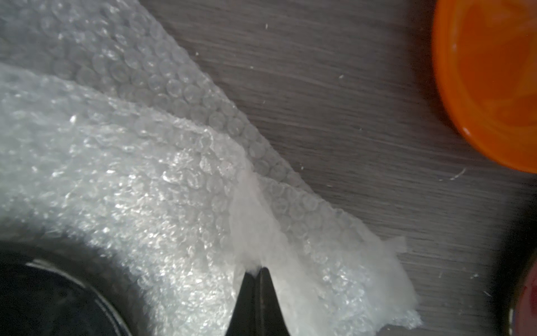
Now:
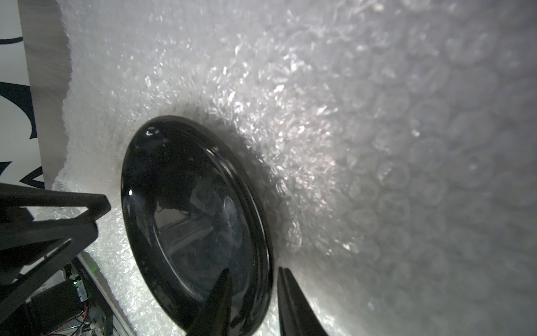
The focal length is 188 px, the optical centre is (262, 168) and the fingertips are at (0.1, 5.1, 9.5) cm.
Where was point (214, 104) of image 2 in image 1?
[53, 222]
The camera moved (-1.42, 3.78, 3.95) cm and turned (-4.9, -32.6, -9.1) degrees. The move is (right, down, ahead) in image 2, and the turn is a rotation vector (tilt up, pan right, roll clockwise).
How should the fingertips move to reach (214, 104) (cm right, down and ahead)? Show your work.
Match in image 1: (53, 222)
Lens distortion: small, but non-square pixels can throw off triangulation
Depth by eye ≈ 11.7 cm
Right of the camera ≈ -3.0 cm
Down from the camera ≈ -3.7 cm
From the fingertips = (right, down, depth) − fingertips = (-3.0, -3.7, 11.7) − (0.1, 5.1, 9.5) = (-3.1, -8.8, 2.2) cm
Would the fingertips close on that exact spot? no
